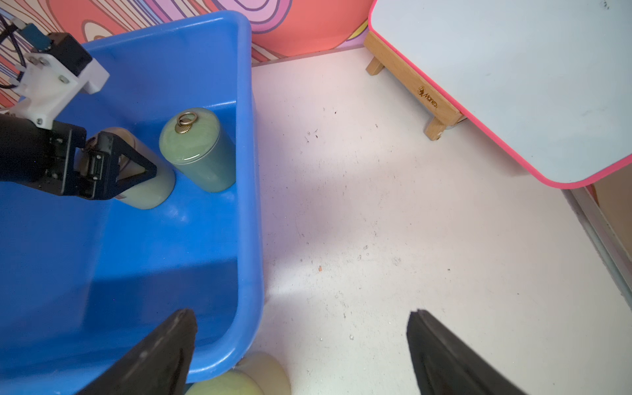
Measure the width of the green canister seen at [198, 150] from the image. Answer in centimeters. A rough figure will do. 8 centimeters
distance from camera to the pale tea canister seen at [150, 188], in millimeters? 324 millimeters
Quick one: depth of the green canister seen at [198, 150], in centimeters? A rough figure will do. 27 centimeters
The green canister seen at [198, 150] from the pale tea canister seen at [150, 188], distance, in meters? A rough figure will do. 0.12 meters
